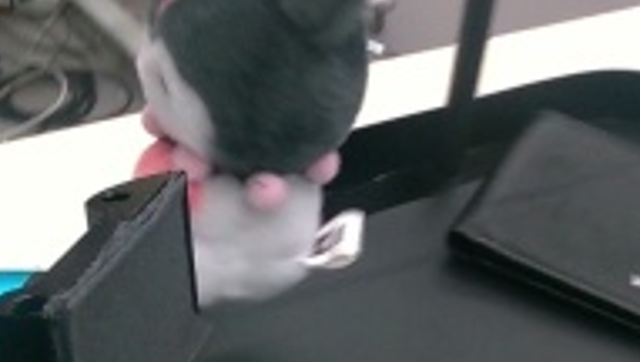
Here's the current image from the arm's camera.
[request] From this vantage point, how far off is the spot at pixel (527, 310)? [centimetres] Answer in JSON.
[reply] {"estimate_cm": 27.0}
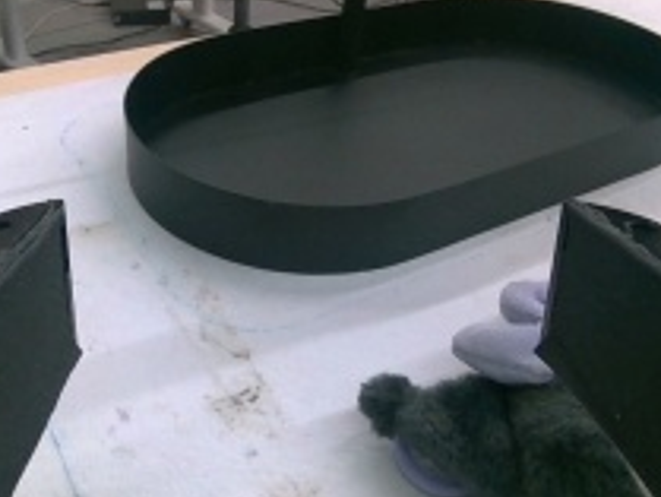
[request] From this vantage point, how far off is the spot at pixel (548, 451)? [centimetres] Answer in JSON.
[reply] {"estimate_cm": 15.8}
